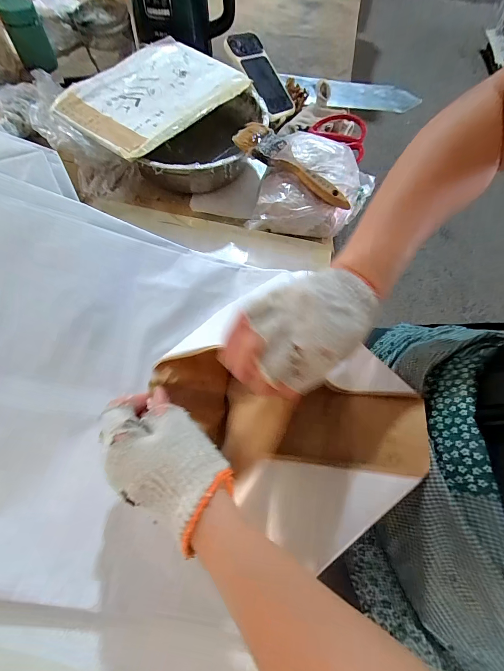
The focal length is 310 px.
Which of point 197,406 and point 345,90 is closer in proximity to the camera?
point 197,406

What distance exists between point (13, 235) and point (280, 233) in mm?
324

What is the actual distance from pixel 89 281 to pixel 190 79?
0.365m

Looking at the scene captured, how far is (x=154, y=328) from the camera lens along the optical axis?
350 millimetres

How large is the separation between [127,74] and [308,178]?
317 mm

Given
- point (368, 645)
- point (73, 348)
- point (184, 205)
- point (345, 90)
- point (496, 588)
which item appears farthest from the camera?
point (345, 90)

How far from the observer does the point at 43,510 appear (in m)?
0.290

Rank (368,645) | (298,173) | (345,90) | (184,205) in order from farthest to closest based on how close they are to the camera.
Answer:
(345,90)
(184,205)
(298,173)
(368,645)

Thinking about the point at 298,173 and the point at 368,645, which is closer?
the point at 368,645

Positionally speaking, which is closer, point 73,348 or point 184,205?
point 73,348

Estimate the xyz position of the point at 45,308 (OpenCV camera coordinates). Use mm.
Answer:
(-215, -29, 321)

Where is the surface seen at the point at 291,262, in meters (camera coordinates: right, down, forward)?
(0.056, -0.105, 0.443)

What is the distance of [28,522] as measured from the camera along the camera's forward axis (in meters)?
0.283

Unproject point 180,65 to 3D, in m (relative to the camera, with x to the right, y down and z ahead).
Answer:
(-0.112, -0.426, 0.487)

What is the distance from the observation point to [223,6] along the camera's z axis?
558 mm

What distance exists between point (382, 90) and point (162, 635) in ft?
2.978

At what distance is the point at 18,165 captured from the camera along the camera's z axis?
1.156 ft

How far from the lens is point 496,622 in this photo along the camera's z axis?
25.2 cm

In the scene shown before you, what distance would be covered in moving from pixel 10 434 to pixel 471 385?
0.443 meters

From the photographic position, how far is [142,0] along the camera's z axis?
0.544 m

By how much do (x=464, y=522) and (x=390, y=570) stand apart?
0.135 m

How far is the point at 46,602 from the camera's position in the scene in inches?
10.25

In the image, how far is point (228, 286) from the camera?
391 millimetres
